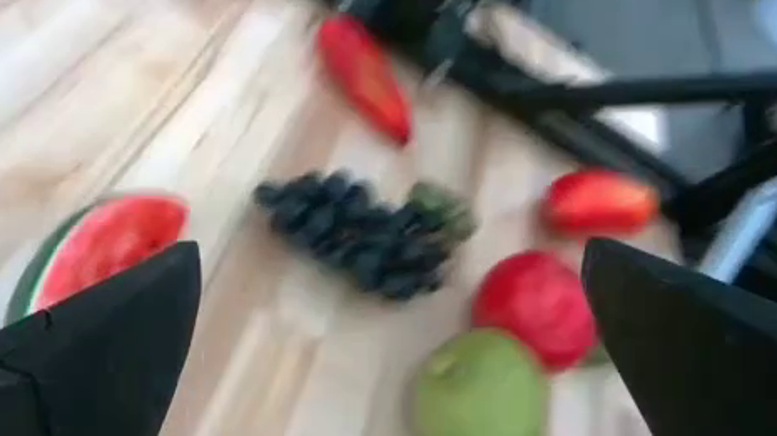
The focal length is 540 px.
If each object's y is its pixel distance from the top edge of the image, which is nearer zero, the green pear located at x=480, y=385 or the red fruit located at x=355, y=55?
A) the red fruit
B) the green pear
A) the red fruit

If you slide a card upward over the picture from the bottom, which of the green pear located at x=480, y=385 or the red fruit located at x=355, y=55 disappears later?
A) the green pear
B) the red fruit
B) the red fruit

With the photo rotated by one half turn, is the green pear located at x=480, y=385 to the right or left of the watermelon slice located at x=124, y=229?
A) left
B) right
A) left

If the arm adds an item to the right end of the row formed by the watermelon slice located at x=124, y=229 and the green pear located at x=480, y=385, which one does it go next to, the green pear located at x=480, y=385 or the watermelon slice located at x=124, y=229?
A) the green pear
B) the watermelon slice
A) the green pear

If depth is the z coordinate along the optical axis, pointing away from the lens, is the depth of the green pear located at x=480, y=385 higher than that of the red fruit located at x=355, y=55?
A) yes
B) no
B) no

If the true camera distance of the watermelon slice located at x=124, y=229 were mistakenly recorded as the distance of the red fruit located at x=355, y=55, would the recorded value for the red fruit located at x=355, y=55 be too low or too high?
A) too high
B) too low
B) too low

